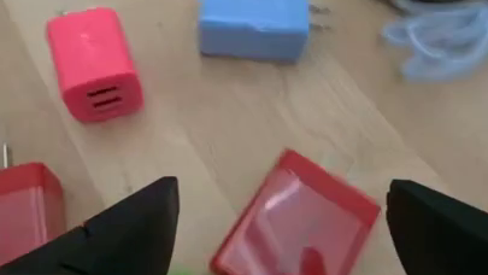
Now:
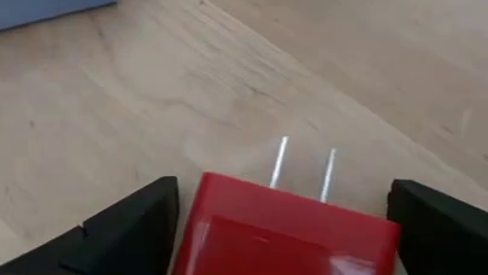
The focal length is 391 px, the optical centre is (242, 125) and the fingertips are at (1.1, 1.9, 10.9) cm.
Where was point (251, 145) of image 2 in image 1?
[361, 174]
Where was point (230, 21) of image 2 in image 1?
[362, 97]
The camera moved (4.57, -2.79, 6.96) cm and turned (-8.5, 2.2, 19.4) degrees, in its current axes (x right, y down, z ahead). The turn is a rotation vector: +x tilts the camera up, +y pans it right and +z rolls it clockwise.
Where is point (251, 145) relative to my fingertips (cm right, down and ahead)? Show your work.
Match in image 1: (361, 174)
Lens distortion: small
Corrected for the turn = (361, 174) rotated by (8.5, -2.2, -19.4) degrees = (345, 77)
Disparity in x = 345 - 251 = 94 px
Pixels from centre = 345 - 242 = 103 px
Depth = (focal length * move right - pixels from centre * move ahead) / disparity = (391 * 4.57 - 103 * 6.96) / 94 = (1786.87 - 716.88) / 94 = 1069.99 / 94 = 11.4 cm
Right of the camera = (x - centre x) * depth / focal length = (251 - 242) * 11.4 / 391 = 0.3 cm
Down from the camera = (y - centre y) * depth / focal length = (145 - 125) * 11.4 / 391 = 0.6 cm
From the fingertips = (right, down, depth) - fingertips = (0.3, 0.6, 11.4) - (1.1, 1.9, 10.9) = (-0.8, -1.3, 0.5) cm
Between the fingers? maybe
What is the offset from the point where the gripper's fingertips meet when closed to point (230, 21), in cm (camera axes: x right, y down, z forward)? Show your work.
Match in image 1: (362, 97)
Lens distortion: small
Corrected for the turn = (362, 97) rotated by (8.5, -2.2, -19.4) degrees = (323, 2)
Disparity in x = 323 - 230 = 93 px
Pixels from centre = 323 - 242 = 81 px
Depth = (focal length * move right - pixels from centre * move ahead) / disparity = (391 * 4.57 - 81 * 6.96) / 93 = (1786.87 - 563.76) / 93 = 1223.11 / 93 = 13.2 cm
Right of the camera = (x - centre x) * depth / focal length = (230 - 242) * 13.2 / 391 = -0.4 cm
Down from the camera = (y - centre y) * depth / focal length = (21 - 125) * 13.2 / 391 = -3.5 cm
From the fingertips = (right, down, depth) - fingertips = (-0.4, -3.5, 13.2) - (1.1, 1.9, 10.9) = (-1.5, -5.4, 2.3) cm
Between the fingers? no
